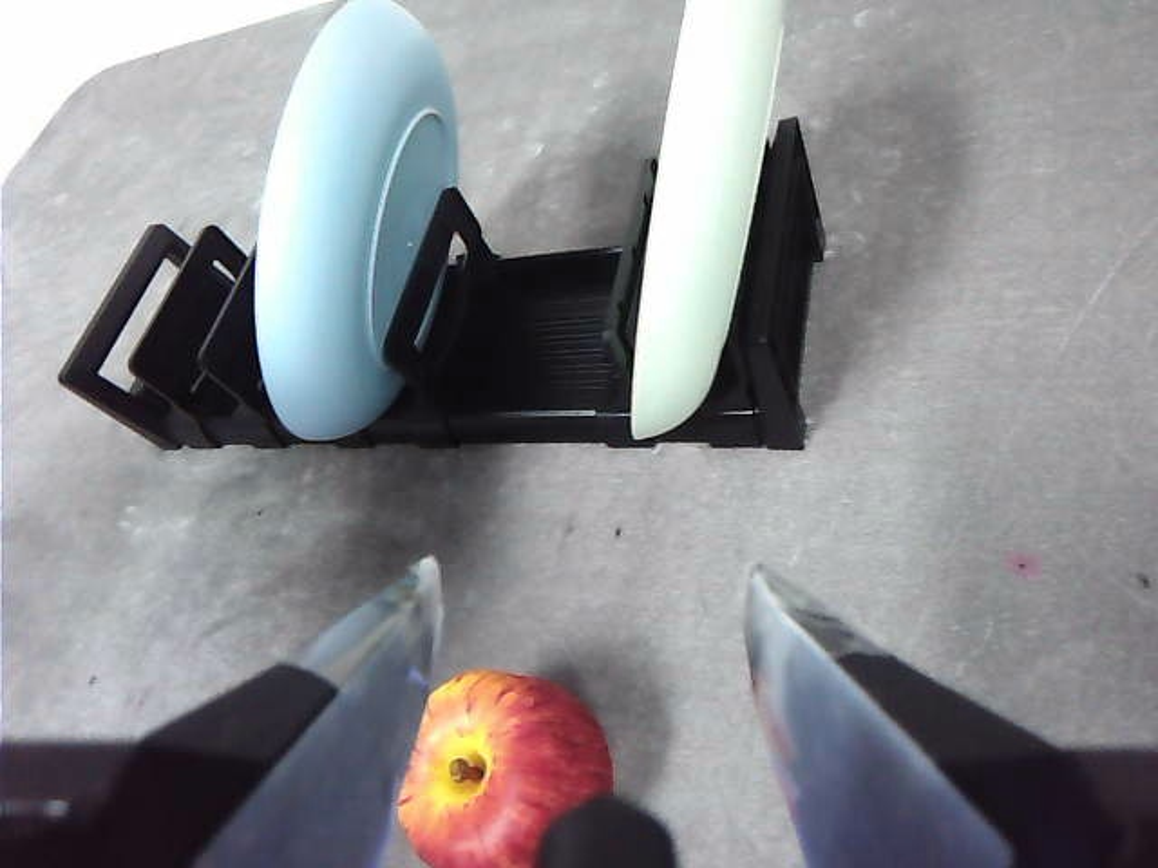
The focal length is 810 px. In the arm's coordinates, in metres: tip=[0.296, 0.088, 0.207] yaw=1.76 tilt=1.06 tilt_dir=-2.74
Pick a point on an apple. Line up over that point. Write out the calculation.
Apple: pixel (512, 751)
Going straight down, the gripper lands at: (779, 835)
Offset right in the picture ≈ -0.073 m
Offset up in the picture ≈ 0.017 m
Picture right, in the arm's axes = (cos(yaw), sin(yaw)) = (cos(1.76), sin(1.76)) = (-0.188, 0.982)
Picture up, in the arm's axes = (-sin(yaw), cos(yaw)) = (-0.982, -0.188)
Move = offset right × picture right + offset up × picture up = -0.073 × (-0.188, 0.982) + 0.017 × (-0.982, -0.188) = (-0.003, -0.075) m
Target = tip + move = (0.296, 0.088) + (-0.003, -0.075) = (0.293, 0.013) m
Length of the move = √((-0.003)² + (-0.075)²) = 0.075 m
Lined up before the move (within 0.02 m)? 0.075 ≥ 0.02, so no
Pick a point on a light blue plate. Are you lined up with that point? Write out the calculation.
Light blue plate: pixel (364, 161)
Going straight down, the gripper lands at: (779, 835)
Offset right in the picture ≈ -0.099 m
Offset up in the picture ≈ 0.199 m
Picture right, in the arm's axes = (cos(yaw), sin(yaw)) = (cos(1.76), sin(1.76)) = (-0.188, 0.982)
Picture up, in the arm's axes = (-sin(yaw), cos(yaw)) = (-0.982, -0.188)
Move = offset right × picture right + offset up × picture up = -0.099 × (-0.188, 0.982) + 0.199 × (-0.982, -0.188) = (-0.177, -0.135) m
Target = tip + move = (0.296, 0.088) + (-0.177, -0.135) = (0.119, -0.047) m
Length of the move = √((-0.177)² + (-0.135)²) = 0.223 m
Lined up (within 0.02 m)? 0.223 ≥ 0.02, so no
